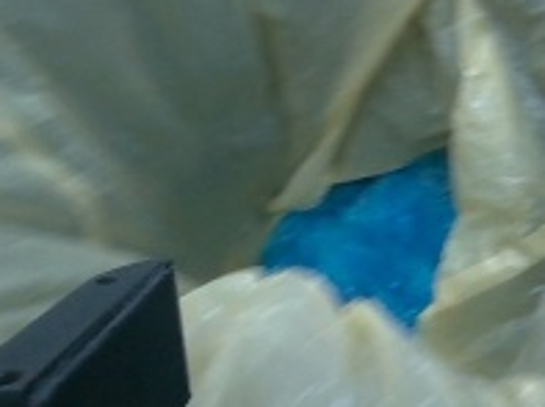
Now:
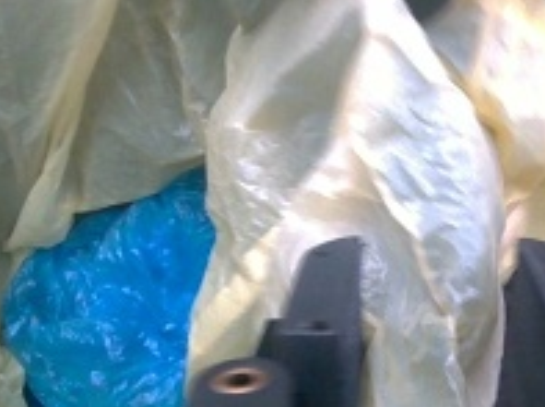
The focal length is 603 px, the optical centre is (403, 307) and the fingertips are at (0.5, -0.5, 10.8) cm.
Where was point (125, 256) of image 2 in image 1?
[368, 220]
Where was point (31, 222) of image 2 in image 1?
[298, 189]
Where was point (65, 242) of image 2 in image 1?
[318, 207]
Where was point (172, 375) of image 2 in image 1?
[398, 323]
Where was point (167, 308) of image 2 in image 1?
[397, 267]
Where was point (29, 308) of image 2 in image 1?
[283, 258]
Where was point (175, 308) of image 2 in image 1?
[405, 268]
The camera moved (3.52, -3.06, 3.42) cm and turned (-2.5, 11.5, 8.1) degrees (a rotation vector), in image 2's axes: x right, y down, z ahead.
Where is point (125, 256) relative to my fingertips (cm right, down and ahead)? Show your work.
In image 1: (368, 220)
Lens distortion: small
With the camera's turn undone = (368, 220) rotated by (2.5, -11.5, -8.1) degrees = (229, 204)
Parallax in x = 229 - 125 = 104 px
Pixels from centre = 229 - 403 = -174 px
Depth = (focal length · move right - pixels from centre · move ahead) / parallax = (603 · 3.52 - (-174) · 3.42) / 104 = (2122.56 - (-595.08)) / 104 = 2717.64 / 104 = 26.1 cm
Right of the camera = (x - centre x) · depth / focal length = (125 - 403) · 26.1 / 603 = -12.0 cm
Down from the camera = (y - centre y) · depth / focal length = (256 - 307) · 26.1 / 603 = -2.2 cm
From the fingertips = (right, down, depth) - fingertips = (-12.0, -2.2, 26.1) - (0.5, -0.5, 10.8) = (-12.5, -1.7, 15.3) cm
Between the fingers? no
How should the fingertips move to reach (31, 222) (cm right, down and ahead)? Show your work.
In image 1: (298, 189)
Lens distortion: small
With the camera's turn undone = (298, 189) rotated by (2.5, -11.5, -8.1) degrees = (147, 179)
Parallax in x = 147 - 31 = 116 px
Pixels from centre = 147 - 403 = -256 px
Depth = (focal length · move right - pixels from centre · move ahead) / parallax = (603 · 3.52 - (-256) · 3.42) / 116 = (2122.56 - (-875.52)) / 116 = 2998.08 / 116 = 25.8 cm
Right of the camera = (x - centre x) · depth / focal length = (31 - 403) · 25.8 / 603 = -15.9 cm
Down from the camera = (y - centre y) · depth / focal length = (222 - 307) · 25.8 / 603 = -3.6 cm
From the fingertips = (right, down, depth) - fingertips = (-15.9, -3.6, 25.8) - (0.5, -0.5, 10.8) = (-16.4, -3.1, 15.0) cm
Between the fingers? no
